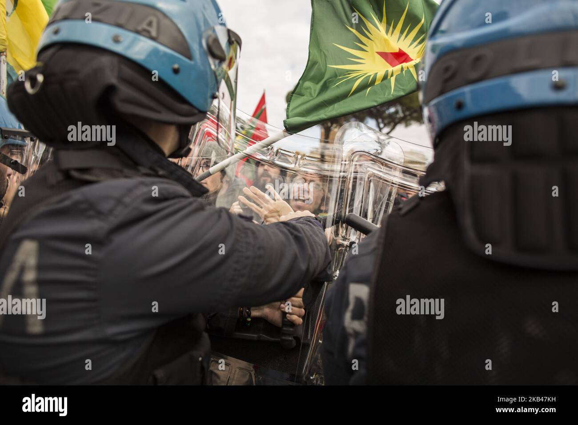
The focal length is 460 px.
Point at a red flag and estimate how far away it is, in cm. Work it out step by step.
Pixel: (254, 132)
Opposite edges: (241, 177), (264, 90)
Apparent size = √((264 − 241)² + (177 − 90)²) = 90 px
True size ≈ 60.0 cm
Depth = focal length × true size ÷ apparent size = 460 × 60.0 ÷ 90 = 306.7 cm
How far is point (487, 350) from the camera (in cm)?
134.6
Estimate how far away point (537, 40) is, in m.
1.332
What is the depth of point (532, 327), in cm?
131.6
